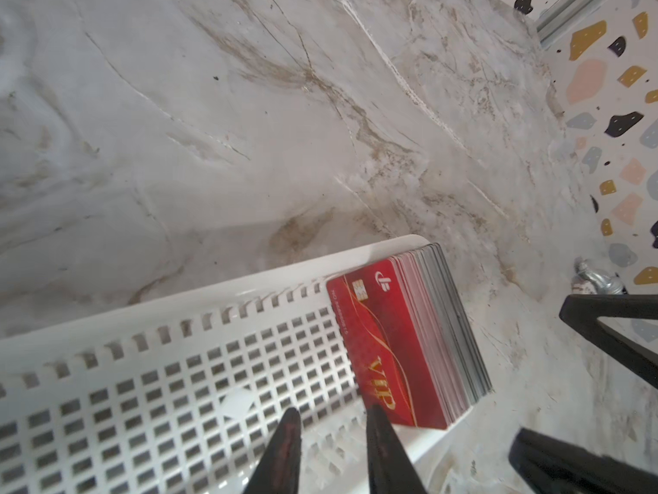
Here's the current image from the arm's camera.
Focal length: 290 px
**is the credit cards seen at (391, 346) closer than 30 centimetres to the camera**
Yes

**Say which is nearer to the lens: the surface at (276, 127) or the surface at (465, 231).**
The surface at (276, 127)

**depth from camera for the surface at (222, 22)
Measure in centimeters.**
20.6 centimetres

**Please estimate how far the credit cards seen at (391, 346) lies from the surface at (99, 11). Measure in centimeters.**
23.8 centimetres

